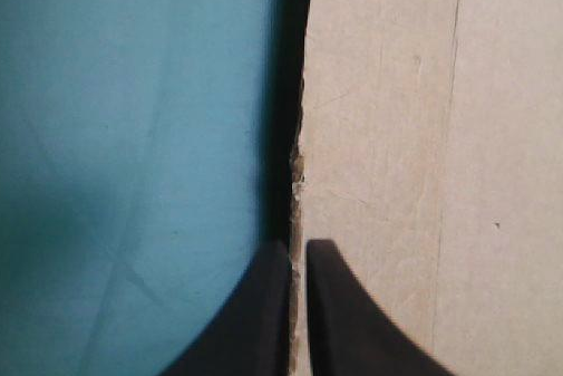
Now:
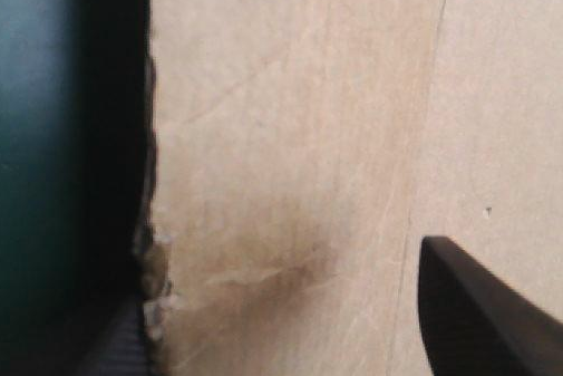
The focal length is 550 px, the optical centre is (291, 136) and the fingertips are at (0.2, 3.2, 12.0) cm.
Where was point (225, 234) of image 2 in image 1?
[328, 165]
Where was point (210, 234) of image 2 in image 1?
[321, 163]
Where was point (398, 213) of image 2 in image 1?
[431, 205]
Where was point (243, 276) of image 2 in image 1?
[335, 192]
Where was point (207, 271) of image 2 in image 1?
[320, 180]
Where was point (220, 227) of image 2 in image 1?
[325, 160]
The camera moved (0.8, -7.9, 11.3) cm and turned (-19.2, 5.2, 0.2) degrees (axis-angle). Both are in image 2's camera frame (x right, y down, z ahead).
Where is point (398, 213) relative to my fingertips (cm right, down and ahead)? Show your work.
In image 1: (431, 205)
Lens distortion: small
Corrected for the turn = (431, 205) rotated by (19.2, -5.2, -0.2) degrees = (380, 19)
Shift in y = 19 - 213 = -194 px
Pixels from centre = 19 - 136 = -117 px
Depth = (focal length × move down - pixels from centre × move ahead) / shift = (550 × (-7.9) - (-117) × 11.3) / (-194) = (-4345 - (-1322.1)) / (-194) = -3022.9 / (-194) = 15.6 cm
Right of the camera = (x - centre x) × depth / focal length = (398 - 291) × 15.6 / 550 = 3.0 cm
Down from the camera = (y - centre y) × depth / focal length = (213 - 136) × 15.6 / 550 = 2.2 cm
Offset = (right, down, depth) - fingertips = (3.0, 2.2, 15.6) - (0.2, 3.2, 12.0) = (2.8, -1.0, 3.6) cm
Between the fingers? no
